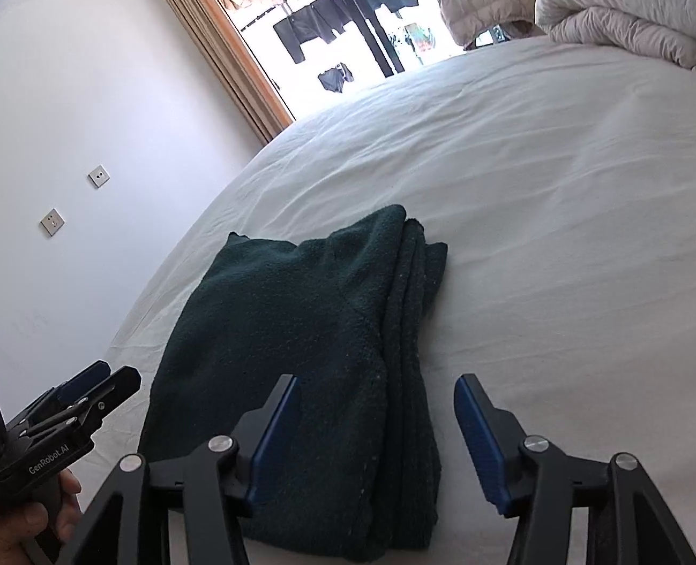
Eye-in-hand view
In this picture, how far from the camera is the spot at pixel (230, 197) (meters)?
Around 0.775 m.
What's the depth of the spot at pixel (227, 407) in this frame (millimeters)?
Around 200 mm.
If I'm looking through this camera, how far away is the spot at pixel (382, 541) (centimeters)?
Around 10.9 cm.
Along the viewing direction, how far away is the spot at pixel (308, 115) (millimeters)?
Around 1278 mm.
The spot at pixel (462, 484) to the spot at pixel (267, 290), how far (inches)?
Around 8.0 in.
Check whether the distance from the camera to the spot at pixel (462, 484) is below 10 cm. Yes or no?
No.
